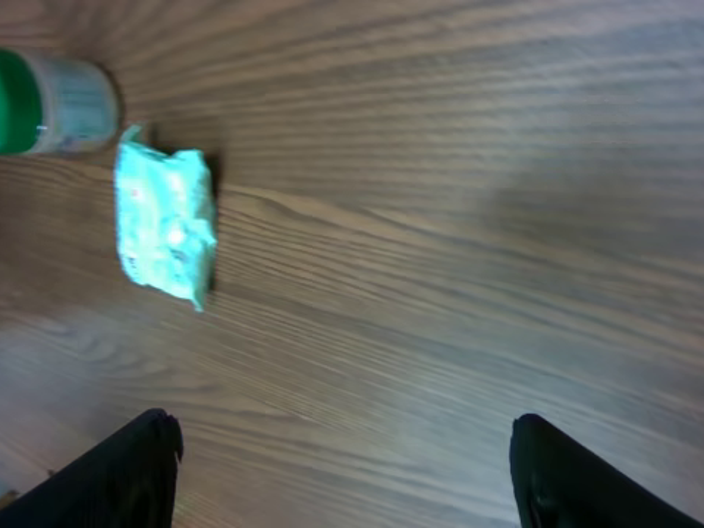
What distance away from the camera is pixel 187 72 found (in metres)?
0.325

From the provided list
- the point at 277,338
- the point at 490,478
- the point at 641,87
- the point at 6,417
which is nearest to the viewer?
the point at 641,87

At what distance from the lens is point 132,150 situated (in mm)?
317

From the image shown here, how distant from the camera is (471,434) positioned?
0.955 ft

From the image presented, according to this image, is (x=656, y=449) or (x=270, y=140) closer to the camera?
(x=656, y=449)

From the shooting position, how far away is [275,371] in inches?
13.86

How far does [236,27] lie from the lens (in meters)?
0.299

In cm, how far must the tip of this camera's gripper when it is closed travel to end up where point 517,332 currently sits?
19.2

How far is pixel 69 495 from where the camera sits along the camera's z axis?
0.062 meters

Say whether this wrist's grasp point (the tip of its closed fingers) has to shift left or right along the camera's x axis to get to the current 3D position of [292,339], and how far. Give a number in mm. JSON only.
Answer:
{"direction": "left", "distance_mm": 42}

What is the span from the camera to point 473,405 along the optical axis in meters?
0.286

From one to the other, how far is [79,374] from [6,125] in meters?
0.269

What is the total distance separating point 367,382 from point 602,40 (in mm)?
232

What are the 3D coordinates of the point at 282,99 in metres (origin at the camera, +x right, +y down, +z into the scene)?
(-0.043, -0.103, 0.296)

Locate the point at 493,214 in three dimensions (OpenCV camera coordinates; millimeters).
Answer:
(76, -26, 255)

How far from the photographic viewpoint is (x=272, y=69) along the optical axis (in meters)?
0.294

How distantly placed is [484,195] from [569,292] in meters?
0.067

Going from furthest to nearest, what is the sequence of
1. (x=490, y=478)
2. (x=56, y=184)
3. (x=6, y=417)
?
(x=6, y=417)
(x=56, y=184)
(x=490, y=478)

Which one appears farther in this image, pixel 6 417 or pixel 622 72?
pixel 6 417

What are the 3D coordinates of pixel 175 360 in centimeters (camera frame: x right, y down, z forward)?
(-14.8, 8.0, 39.9)

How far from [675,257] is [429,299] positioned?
12.6cm

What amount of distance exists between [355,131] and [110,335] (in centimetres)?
30.4

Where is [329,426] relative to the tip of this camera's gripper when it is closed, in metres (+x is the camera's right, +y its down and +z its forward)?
(-0.017, 0.081, 0.246)

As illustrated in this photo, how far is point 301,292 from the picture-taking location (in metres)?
0.324

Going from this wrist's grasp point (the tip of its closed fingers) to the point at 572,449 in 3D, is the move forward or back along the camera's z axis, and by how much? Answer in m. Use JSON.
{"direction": "back", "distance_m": 0.019}

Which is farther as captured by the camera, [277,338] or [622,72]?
[277,338]

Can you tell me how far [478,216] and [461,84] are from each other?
7.0 cm
